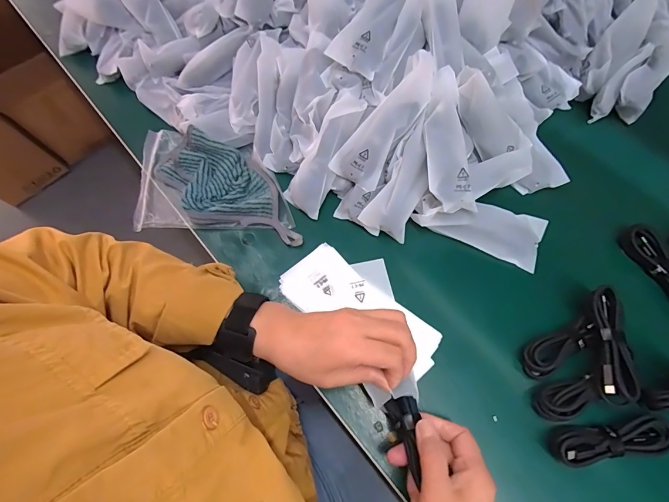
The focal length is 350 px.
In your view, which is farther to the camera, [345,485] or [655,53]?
[655,53]

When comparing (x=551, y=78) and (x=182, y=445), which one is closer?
(x=182, y=445)

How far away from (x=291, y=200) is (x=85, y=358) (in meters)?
0.29

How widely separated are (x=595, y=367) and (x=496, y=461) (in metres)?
0.14

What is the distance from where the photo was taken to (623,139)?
47.3cm

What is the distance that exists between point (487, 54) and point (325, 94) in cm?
20.0

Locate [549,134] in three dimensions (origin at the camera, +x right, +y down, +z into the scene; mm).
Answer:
(315, -171, 506)

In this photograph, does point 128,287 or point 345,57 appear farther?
point 345,57

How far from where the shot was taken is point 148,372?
0.21m

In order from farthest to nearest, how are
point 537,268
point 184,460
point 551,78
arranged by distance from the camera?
1. point 551,78
2. point 537,268
3. point 184,460

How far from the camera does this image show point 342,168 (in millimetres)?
418

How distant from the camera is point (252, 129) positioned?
1.519ft

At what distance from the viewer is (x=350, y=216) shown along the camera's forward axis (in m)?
0.42

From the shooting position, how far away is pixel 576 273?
405 mm

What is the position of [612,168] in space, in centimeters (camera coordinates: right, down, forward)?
(38.2, -11.3, 47.4)

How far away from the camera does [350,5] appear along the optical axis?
44.4cm

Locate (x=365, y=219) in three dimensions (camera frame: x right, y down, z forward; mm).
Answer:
(36, -38, 408)

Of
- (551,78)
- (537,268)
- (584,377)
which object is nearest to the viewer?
(584,377)

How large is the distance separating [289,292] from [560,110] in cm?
46.3

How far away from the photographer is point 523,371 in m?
0.36

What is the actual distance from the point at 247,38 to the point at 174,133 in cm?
16.3

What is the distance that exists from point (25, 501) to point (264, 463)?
0.12m

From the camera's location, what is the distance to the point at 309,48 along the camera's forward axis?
420 mm
